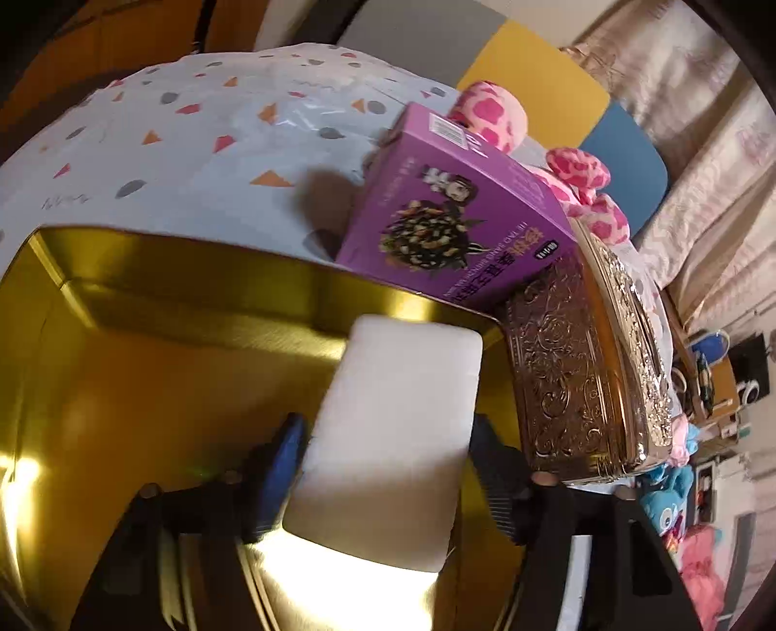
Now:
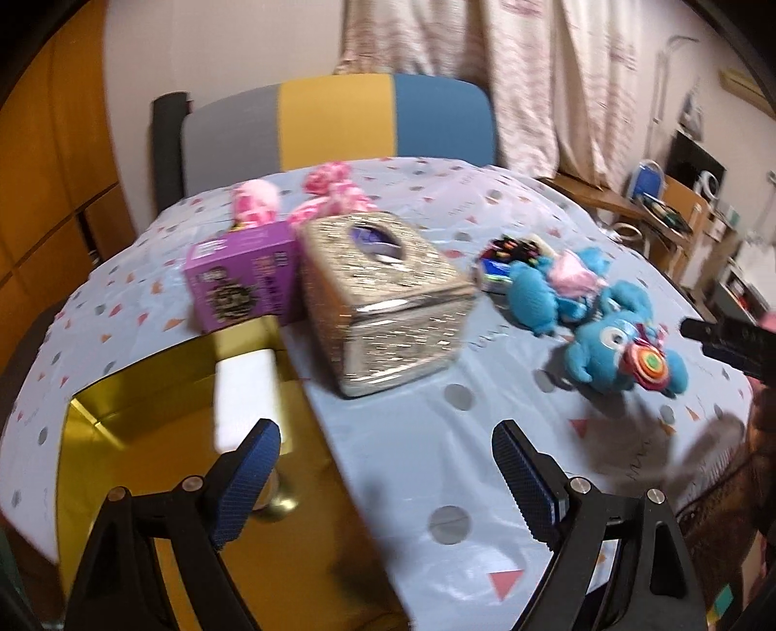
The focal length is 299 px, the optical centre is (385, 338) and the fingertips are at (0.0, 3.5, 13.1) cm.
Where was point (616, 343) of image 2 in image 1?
[665, 525]
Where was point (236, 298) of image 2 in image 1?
[440, 242]
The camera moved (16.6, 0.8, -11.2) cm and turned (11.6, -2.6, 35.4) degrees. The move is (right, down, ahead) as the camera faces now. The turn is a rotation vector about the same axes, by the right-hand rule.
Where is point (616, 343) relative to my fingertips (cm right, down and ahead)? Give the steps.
In image 1: (665, 525)
Lens distortion: too large to triangulate
Depth by eye: about 24.2 cm
Right of the camera: about 24.1 cm
Down from the camera: about 0.5 cm
Offset = (right, down, depth) - fingertips = (24.1, 0.5, 24.2) - (0.0, 3.5, 13.1) = (24.1, -3.0, 11.1) cm
If I closed now, would that point be between the fingertips? no
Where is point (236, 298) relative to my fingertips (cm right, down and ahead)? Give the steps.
In image 1: (440, 242)
Lens distortion: too large to triangulate
Depth by eye: about 27.9 cm
Right of the camera: about -15.3 cm
Down from the camera: about -4.1 cm
Offset = (right, down, depth) - fingertips = (-15.3, -4.1, 27.9) - (0.0, 3.5, 13.1) = (-15.3, -7.6, 14.8) cm
If I closed now, would that point be between the fingertips? no
